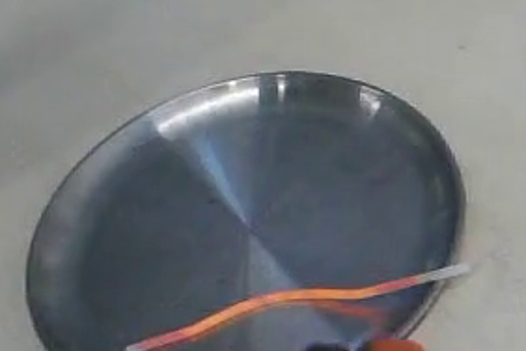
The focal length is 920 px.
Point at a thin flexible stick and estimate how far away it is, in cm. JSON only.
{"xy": [288, 297], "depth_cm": 52.5}
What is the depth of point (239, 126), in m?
0.630
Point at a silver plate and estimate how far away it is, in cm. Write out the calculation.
Location: (256, 185)
Edge pixels: (41, 338), (443, 140)
Apparent size = sqrt((443 - 41)^2 + (338 - 140)^2) = 448 px
True size: about 26.3 cm
Distance from the camera = focal length * true size / apparent size = 920 * 26.3 / 448 = 54.0 cm
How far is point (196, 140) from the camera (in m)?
0.627
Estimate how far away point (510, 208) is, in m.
0.548
